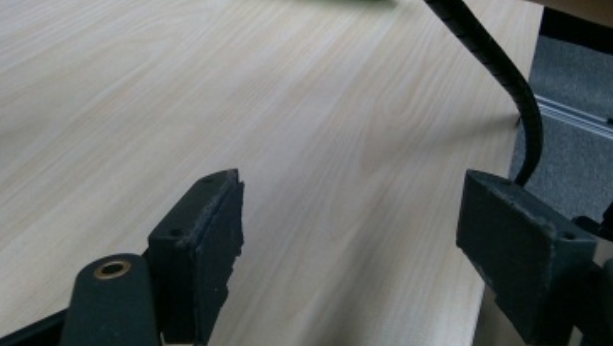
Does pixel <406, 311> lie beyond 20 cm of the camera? No.
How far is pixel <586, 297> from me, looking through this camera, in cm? 6.7 cm.
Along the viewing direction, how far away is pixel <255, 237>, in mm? 168 mm.
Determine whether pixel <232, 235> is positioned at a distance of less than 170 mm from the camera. Yes.
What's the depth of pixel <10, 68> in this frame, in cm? 22.9 cm.
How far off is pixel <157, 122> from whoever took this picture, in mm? 208 mm.
